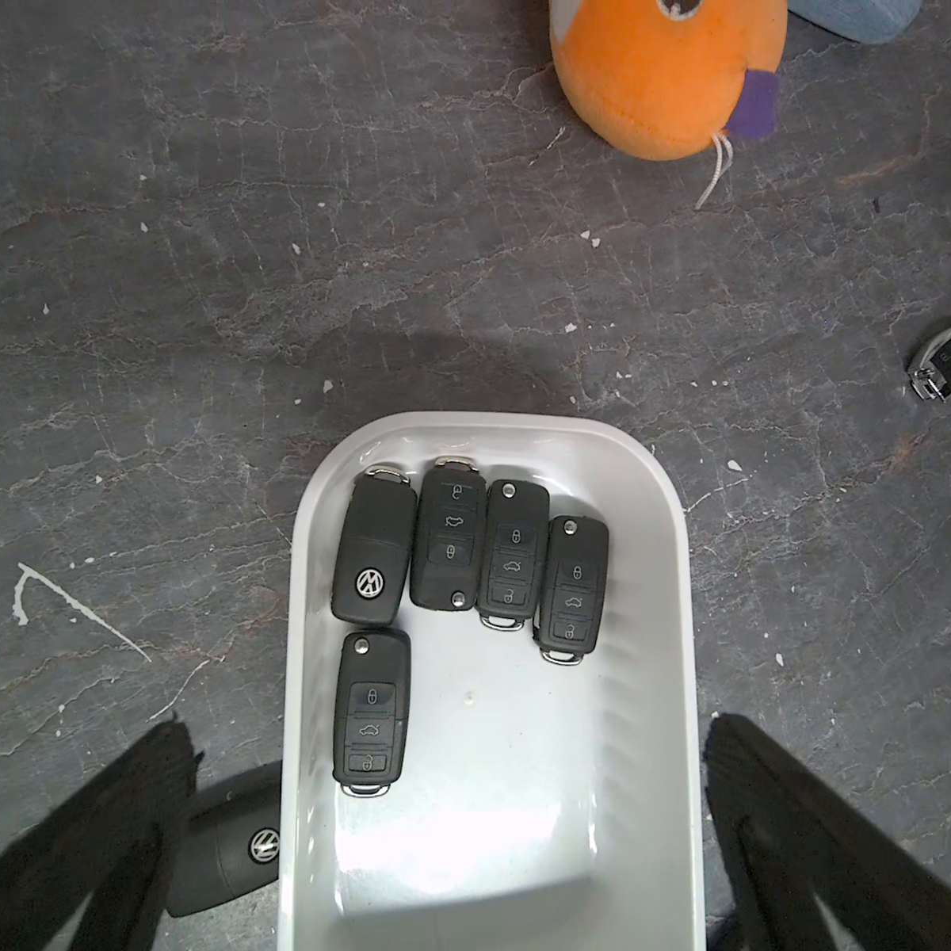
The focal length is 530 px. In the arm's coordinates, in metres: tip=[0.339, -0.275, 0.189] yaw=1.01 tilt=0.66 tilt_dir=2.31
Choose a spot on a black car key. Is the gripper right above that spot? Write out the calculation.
Black car key: pixel (374, 651)
Spot straight below the gripper: (380, 628)
Offset right in the picture ≈ -0.003 m
Offset up in the picture ≈ -0.009 m
Picture right, in the arm's axes = (cos(yaw), sin(yaw)) = (cos(1.01), sin(1.01)) = (0.532, 0.847)
Picture up, in the arm's axes = (-sin(yaw), cos(yaw)) = (-0.847, 0.532)
Move = offset right × picture right + offset up × picture up = -0.003 × (0.532, 0.847) + (-0.009) × (-0.847, 0.532) = (0.006, -0.007) m
Target = tip + move = (0.339, -0.275) + (0.006, -0.007) = (0.345, -0.282) m
Distance to move = √(0.006² + (-0.007)²) = 0.009 m
Lined up (within 0.02 m)? 0.009 < 0.02, so yes
